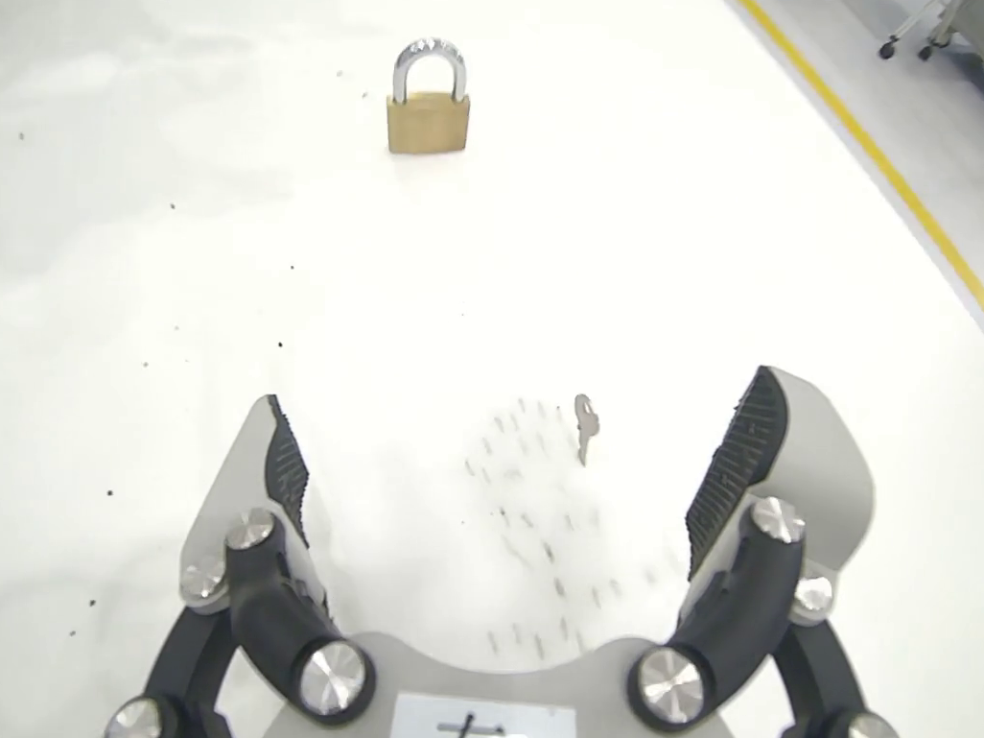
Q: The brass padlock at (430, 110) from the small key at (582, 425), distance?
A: ~184 millimetres
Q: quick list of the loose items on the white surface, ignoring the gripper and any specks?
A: padlock, key
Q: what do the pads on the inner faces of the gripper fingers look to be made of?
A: They look like black ribbed rubber.
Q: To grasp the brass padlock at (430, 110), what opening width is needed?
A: ~43 millimetres
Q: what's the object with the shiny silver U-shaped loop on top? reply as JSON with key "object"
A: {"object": "padlock"}
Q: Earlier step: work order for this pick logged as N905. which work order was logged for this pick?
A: N905
